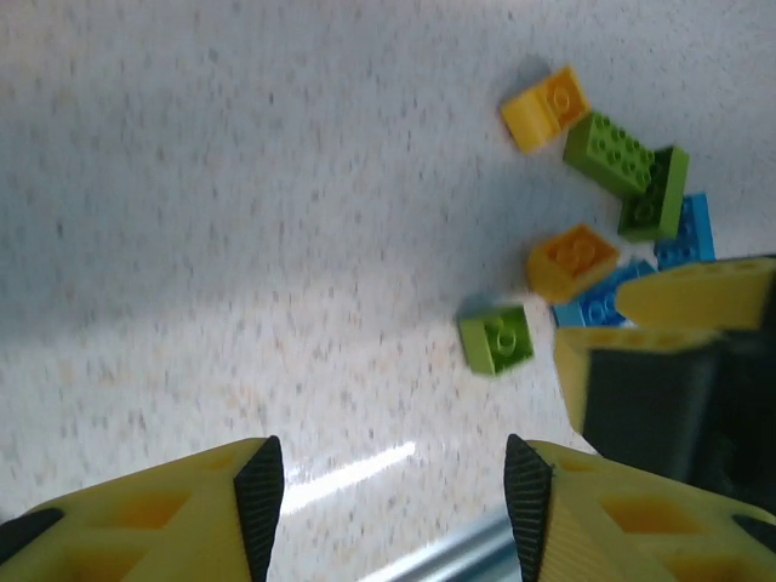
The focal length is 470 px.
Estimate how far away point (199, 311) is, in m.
0.199
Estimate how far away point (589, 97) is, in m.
0.328
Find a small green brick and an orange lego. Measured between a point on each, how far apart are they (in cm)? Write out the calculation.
Small green brick: at (602, 150), depth ~ 29.6 cm
Orange lego: at (575, 260), depth ~ 27.5 cm
Difference across the image ~ 7.5 cm
Depth difference = 29.6 - 27.5 = 2.1 cm
Total distance = sqrt(difference across the image**2 + depth difference**2) = sqrt(7.5**2 + 2.1**2) = 7.8 cm
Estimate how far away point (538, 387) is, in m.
0.292
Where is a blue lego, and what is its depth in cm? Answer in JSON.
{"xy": [694, 243], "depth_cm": 33.2}
